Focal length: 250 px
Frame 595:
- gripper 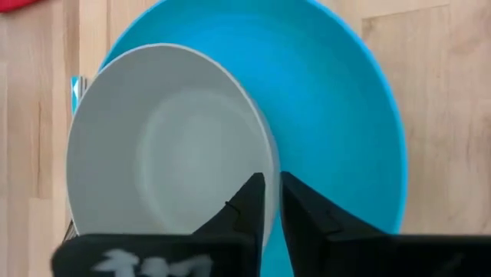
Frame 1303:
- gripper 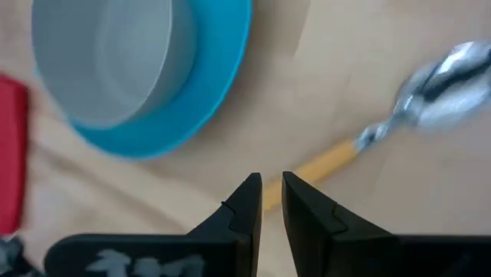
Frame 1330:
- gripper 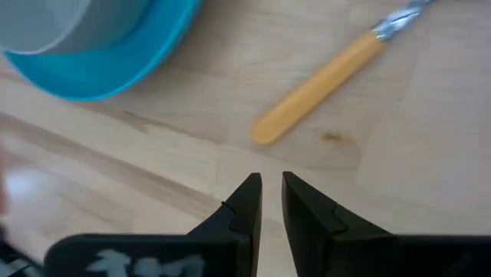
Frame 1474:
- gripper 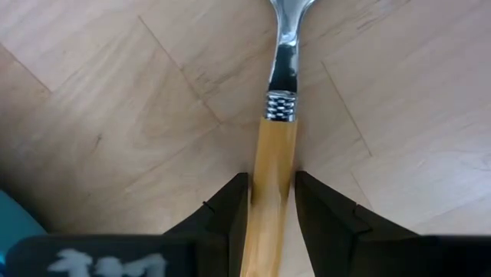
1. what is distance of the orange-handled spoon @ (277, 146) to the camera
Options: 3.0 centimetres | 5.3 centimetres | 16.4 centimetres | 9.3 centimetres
9.3 centimetres
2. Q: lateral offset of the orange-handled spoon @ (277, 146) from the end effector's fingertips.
Right 0.1 centimetres.
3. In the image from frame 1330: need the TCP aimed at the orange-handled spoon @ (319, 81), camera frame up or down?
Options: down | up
up
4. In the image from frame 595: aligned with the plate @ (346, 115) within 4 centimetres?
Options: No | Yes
No
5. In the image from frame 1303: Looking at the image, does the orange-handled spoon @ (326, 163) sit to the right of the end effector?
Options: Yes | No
Yes
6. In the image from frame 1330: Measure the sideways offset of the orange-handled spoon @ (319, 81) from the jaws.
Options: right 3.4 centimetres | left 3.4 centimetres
right 3.4 centimetres
